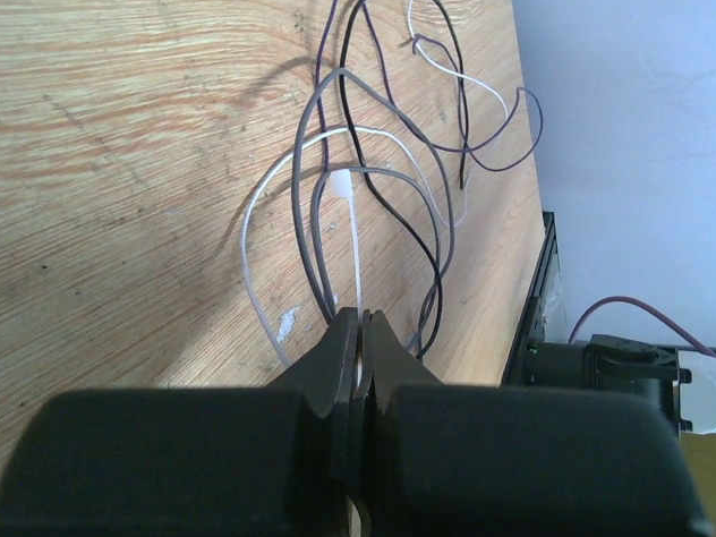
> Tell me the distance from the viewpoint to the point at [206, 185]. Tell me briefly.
I'd estimate 15.0 centimeters.
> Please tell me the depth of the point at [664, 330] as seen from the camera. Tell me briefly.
It's roughly 73.2 centimeters from the lens.
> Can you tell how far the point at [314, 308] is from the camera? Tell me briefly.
It's 19.8 centimeters away.
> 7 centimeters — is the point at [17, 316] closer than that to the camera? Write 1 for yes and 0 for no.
0
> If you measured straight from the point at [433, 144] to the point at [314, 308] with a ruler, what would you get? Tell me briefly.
Approximately 17.2 centimeters.
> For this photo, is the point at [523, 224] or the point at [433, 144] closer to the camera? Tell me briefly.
Going with the point at [433, 144].
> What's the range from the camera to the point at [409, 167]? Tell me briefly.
Approximately 28.1 centimeters.
